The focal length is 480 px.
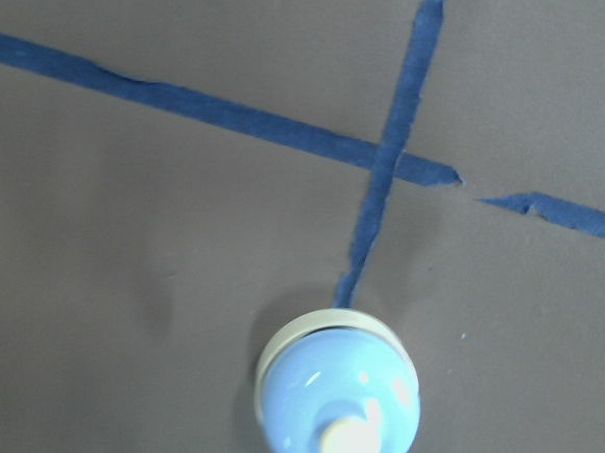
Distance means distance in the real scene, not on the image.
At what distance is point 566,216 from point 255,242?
12.3 cm

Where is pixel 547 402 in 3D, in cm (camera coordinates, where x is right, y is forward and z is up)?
(10.5, 20.6, -7.6)

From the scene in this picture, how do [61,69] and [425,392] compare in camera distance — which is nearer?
[61,69]

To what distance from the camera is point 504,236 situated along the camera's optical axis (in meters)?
0.19

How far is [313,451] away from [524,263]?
10.9cm

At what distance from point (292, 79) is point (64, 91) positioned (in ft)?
0.27

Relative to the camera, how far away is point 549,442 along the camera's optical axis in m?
0.21

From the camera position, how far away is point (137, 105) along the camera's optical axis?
0.572ft

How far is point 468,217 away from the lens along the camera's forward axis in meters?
0.19

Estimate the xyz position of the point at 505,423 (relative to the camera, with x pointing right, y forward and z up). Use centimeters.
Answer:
(8.8, 20.6, -8.5)

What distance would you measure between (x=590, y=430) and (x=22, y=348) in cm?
24.1

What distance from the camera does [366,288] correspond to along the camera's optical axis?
192 millimetres

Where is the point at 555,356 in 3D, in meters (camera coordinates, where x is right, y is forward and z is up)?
(0.106, 0.201, -0.055)

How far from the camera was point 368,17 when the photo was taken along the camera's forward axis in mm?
172

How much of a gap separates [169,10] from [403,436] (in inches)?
6.65

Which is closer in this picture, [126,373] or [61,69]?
[61,69]

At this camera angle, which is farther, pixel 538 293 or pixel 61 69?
pixel 538 293

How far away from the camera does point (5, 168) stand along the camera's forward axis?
17.6cm

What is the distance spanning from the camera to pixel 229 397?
198 millimetres

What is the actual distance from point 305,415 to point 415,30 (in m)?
0.14

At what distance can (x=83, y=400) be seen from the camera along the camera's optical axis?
19.5 cm
